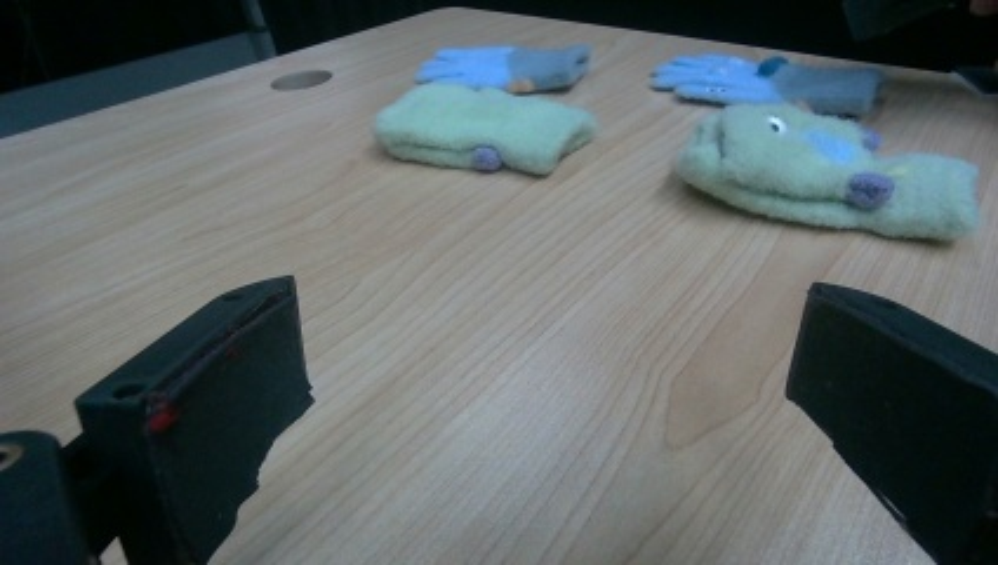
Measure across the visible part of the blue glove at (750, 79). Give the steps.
Physical size: about 13.1 cm
Endpoints: (656, 71), (876, 92)
Size in pixels = sqrt((876 - 656)^2 + (92 - 71)^2) = 221 px
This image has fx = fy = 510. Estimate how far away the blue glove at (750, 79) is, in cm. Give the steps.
Distance from the camera = focal length * physical size / size in pixels = 510 * 13.1 / 221 = 30.2 cm
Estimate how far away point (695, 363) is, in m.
0.162
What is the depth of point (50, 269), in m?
0.226
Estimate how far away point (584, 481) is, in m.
0.134
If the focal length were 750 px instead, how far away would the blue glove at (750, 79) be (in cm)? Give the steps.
Distance from the camera = focal length * physical size / size in pixels = 750 * 13.1 / 221 = 44.5 cm
